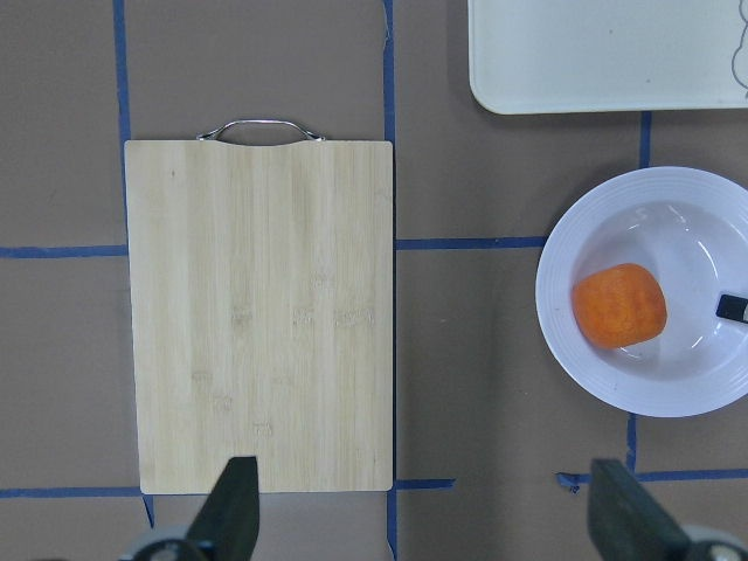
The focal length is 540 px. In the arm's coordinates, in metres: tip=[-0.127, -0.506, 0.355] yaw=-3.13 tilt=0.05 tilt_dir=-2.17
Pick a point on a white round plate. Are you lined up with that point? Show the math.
White round plate: pixel (673, 221)
Where the gripper would land: (381, 317)
Error right in the picture ≈ 0.270 m
Error up in the picture ≈ 0.086 m
Picture right, in the arm's axes = (cos(yaw), sin(yaw)) = (cos(-3.13), sin(-3.13)) = (-1.000, -0.012)
Picture up, in the arm's axes = (-sin(yaw), cos(yaw)) = (0.012, -1.000)
Move = error right × picture right + error up × picture up = 0.270 × (-1.000, -0.012) + 0.086 × (0.012, -1.000) = (-0.269, -0.089) m
Target = tip + move = (-0.127, -0.506) + (-0.269, -0.089) = (-0.396, -0.595) m
Distance to move = √((-0.269)² + (-0.089)²) = 0.283 m
Lined up (within 0.02 m)? 0.283 ≥ 0.02, so no
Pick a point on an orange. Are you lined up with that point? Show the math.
Orange: pixel (620, 300)
Where the gripper would land: (381, 317)
Error right in the picture ≈ 0.218 m
Error up in the picture ≈ 0.014 m
Picture right, in the arm's axes = (cos(yaw), sin(yaw)) = (cos(-3.13), sin(-3.13)) = (-1.000, -0.012)
Picture up, in the arm's axes = (-sin(yaw), cos(yaw)) = (0.012, -1.000)
Move = error right × picture right + error up × picture up = 0.218 × (-1.000, -0.012) + 0.014 × (0.012, -1.000) = (-0.218, -0.017) m
Target = tip + move = (-0.127, -0.506) + (-0.218, -0.017) = (-0.345, -0.523) m
Distance to move = √((-0.218)² + (-0.017)²) = 0.219 m
Lined up (within 0.02 m)? 0.219 ≥ 0.02, so no
